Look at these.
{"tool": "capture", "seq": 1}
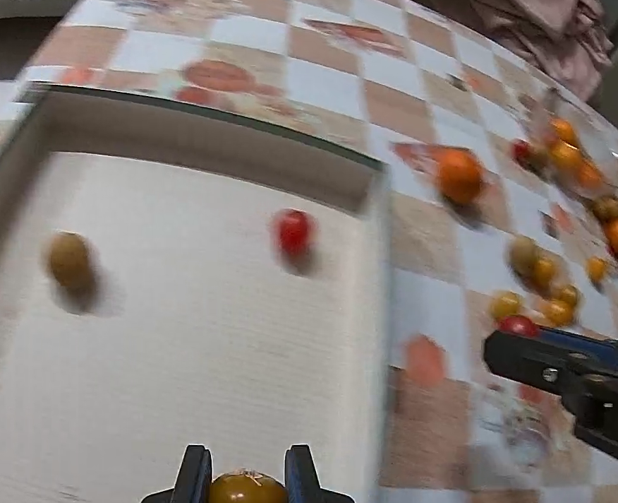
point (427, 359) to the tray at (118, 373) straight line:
16.5 cm
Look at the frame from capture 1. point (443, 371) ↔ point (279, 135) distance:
16.3 cm
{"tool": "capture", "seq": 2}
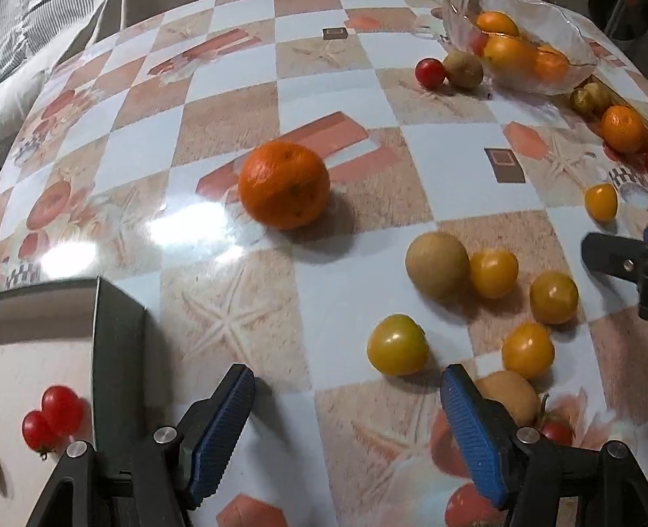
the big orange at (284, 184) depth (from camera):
12.3 cm
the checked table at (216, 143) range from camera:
17.4 cm
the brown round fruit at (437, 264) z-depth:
11.3 cm
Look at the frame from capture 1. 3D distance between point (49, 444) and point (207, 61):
28.3 cm
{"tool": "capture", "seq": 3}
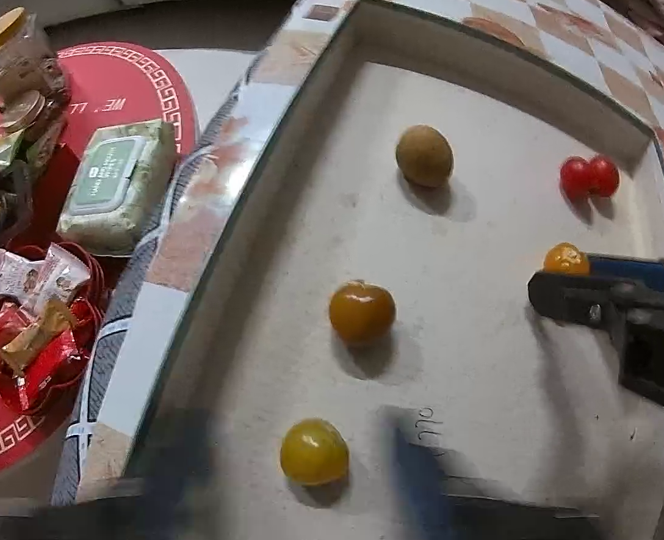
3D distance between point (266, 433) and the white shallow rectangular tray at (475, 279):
10.1 cm
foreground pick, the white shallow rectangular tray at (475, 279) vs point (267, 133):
the white shallow rectangular tray at (475, 279)
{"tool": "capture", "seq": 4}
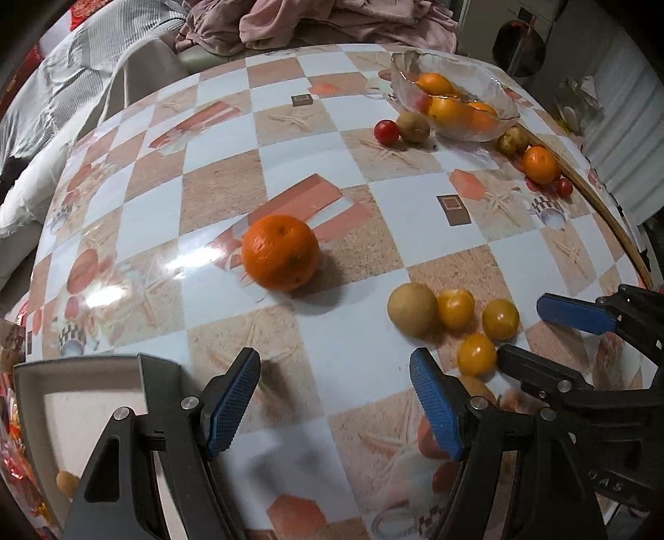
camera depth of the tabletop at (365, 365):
12.3 cm
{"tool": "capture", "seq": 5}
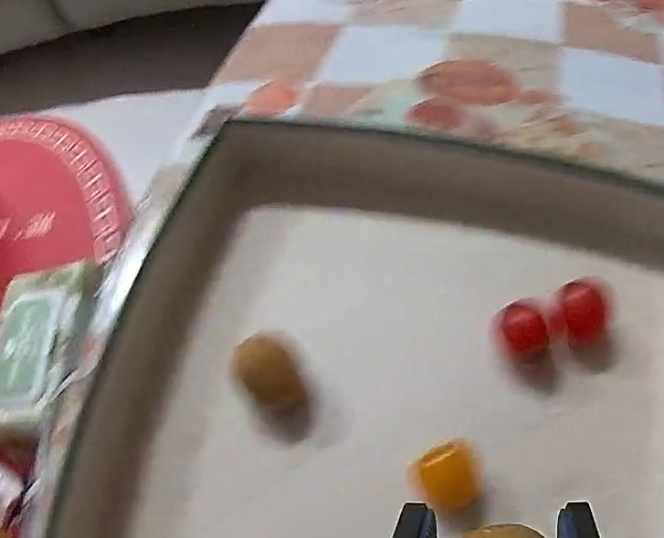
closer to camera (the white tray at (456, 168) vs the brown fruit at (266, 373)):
the brown fruit
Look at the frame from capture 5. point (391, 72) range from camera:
29.6 cm
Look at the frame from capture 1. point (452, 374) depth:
23.8 cm
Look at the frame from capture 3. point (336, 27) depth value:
16.1 cm
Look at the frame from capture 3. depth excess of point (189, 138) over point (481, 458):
29.1 cm
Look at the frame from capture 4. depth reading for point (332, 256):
14.3 cm
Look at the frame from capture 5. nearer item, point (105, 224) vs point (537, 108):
point (537, 108)
